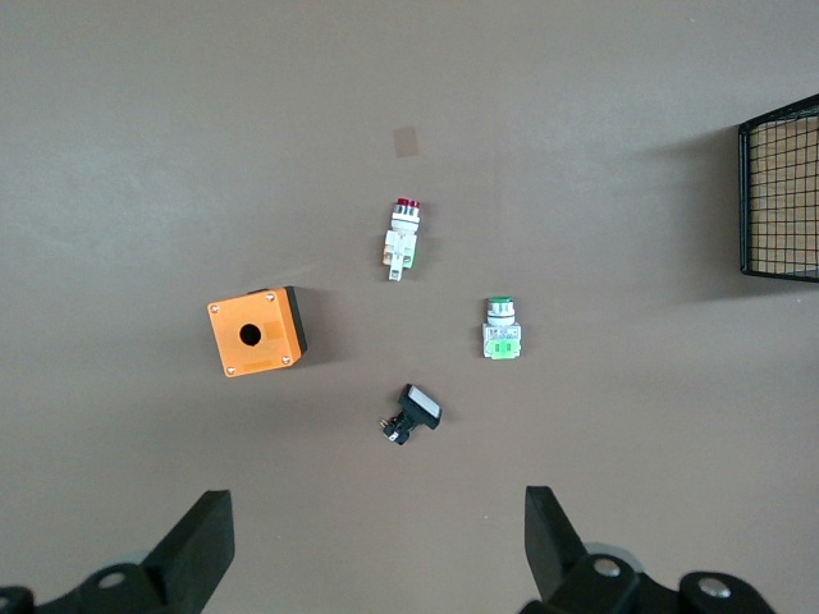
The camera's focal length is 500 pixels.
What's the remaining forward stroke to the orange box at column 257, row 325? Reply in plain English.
Close to 12.9 in.

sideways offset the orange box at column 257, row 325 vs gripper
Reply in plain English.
Should be 5.7 in to the left.

